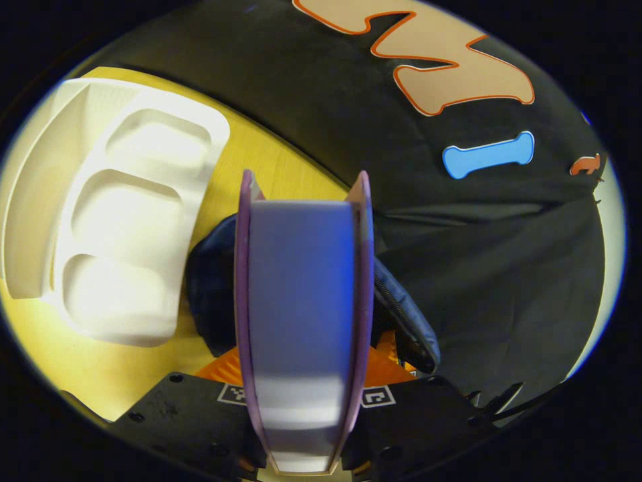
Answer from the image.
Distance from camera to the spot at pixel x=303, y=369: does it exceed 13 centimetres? no
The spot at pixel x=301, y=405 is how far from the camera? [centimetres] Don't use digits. six centimetres
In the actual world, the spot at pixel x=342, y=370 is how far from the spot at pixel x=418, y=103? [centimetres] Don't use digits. forty-one centimetres
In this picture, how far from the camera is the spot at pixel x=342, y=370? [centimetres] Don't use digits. seven centimetres
